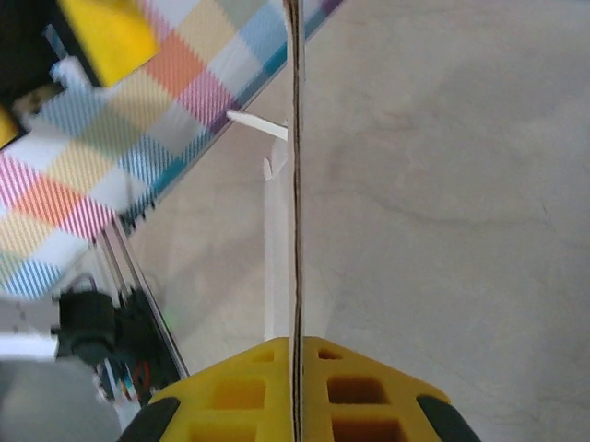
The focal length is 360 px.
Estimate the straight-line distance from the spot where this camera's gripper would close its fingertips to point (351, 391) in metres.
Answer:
0.02

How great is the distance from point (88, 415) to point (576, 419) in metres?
0.63

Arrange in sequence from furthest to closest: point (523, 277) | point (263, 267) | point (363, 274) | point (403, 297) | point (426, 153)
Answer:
1. point (263, 267)
2. point (426, 153)
3. point (363, 274)
4. point (403, 297)
5. point (523, 277)

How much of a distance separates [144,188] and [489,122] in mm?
651

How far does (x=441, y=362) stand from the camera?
14.27 inches

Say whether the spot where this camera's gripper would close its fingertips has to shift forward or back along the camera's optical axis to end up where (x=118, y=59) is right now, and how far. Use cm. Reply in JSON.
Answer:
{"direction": "forward", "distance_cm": 12.5}

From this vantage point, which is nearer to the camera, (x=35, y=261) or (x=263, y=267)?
(x=263, y=267)

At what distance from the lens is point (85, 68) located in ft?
0.75

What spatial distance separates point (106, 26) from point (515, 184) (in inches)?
16.21

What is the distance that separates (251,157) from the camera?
633 millimetres

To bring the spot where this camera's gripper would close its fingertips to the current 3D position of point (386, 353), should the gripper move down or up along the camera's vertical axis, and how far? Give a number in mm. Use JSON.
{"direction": "down", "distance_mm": 107}

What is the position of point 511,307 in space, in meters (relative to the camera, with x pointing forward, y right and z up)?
(0.353, 0.217, -0.083)

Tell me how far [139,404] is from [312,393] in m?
0.55

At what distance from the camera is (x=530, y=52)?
46.0 centimetres

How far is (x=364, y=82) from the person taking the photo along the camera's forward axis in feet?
1.90

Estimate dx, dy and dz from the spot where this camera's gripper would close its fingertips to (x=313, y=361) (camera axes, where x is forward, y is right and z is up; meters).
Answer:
(-0.016, 0.003, 0.005)

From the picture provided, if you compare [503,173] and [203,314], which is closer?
[503,173]

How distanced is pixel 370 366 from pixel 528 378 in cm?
33.8

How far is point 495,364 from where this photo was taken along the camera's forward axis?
34.0 cm

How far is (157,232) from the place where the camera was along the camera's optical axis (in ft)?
2.21

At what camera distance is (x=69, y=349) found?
45.1cm

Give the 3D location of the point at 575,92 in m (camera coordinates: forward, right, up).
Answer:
(0.411, 0.326, 0.149)

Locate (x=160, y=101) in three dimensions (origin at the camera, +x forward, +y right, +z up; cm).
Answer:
(68.7, -24.8, 23.0)

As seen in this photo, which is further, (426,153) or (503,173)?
(426,153)

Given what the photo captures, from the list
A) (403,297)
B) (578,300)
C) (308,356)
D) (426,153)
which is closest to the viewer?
(308,356)

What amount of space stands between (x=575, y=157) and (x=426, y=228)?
6.66 inches

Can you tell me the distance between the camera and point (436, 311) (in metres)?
0.39
